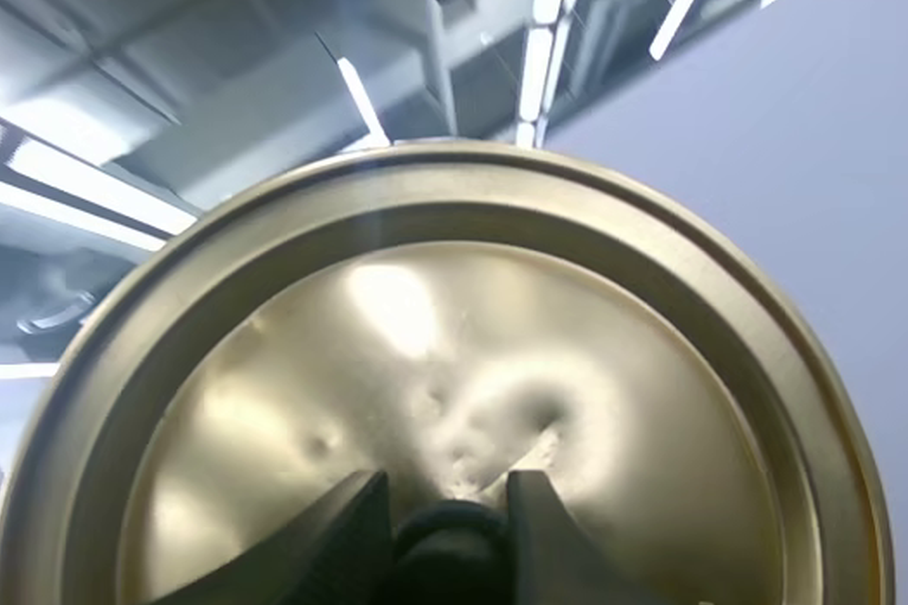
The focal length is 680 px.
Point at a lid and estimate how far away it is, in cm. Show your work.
Position in the image: (436, 315)
Opposite edges: (55, 380), (871, 462)
Size in the image = √((871 − 55)² + (462 − 380)²) = 820 px
Actual size ≈ 16.8 cm
Depth = focal length × actual size / size in the image = 680 × 16.8 / 820 = 13.9 cm
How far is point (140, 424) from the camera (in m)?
0.140
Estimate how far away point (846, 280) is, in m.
0.381
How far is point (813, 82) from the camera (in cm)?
43.9
